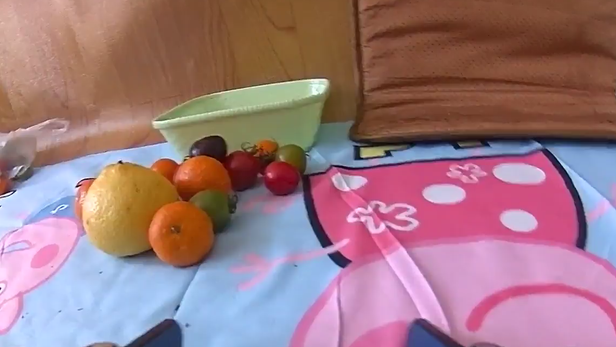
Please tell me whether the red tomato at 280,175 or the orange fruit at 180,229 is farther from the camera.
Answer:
The red tomato
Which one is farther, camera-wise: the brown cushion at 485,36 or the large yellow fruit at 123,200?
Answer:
The brown cushion
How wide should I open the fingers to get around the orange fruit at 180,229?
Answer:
38 millimetres
